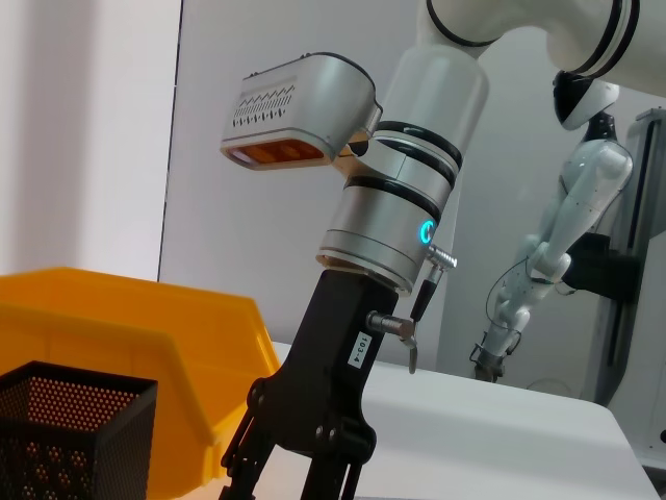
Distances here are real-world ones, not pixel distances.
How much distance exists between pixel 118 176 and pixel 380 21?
382mm

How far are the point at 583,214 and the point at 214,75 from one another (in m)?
1.286

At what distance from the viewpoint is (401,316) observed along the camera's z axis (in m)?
0.850

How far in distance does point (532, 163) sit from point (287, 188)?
1526 millimetres

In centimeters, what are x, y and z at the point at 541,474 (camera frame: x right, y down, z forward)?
(18.2, 18.8, 54.1)

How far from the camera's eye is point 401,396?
695 millimetres

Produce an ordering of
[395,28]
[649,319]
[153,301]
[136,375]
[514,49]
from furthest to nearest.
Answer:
[514,49] > [649,319] > [395,28] > [153,301] > [136,375]

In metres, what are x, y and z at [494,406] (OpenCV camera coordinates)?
(0.184, 0.169, 0.696)

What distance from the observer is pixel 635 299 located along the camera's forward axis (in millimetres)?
1866

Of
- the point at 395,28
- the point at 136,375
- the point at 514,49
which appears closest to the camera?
the point at 136,375

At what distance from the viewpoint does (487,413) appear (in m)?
0.674

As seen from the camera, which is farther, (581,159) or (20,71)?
(581,159)

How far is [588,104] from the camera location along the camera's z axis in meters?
1.936

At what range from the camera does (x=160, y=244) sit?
897 millimetres

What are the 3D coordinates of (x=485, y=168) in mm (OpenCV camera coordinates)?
(550, -290, 2193)

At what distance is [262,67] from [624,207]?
1.444 metres

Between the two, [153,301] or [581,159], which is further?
[581,159]

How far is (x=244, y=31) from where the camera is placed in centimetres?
84.9

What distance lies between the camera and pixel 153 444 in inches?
15.73

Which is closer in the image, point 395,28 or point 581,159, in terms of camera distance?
point 395,28

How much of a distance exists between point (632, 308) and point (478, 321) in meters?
0.520

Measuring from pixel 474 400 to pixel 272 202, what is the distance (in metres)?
0.368

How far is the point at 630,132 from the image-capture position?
6.468ft
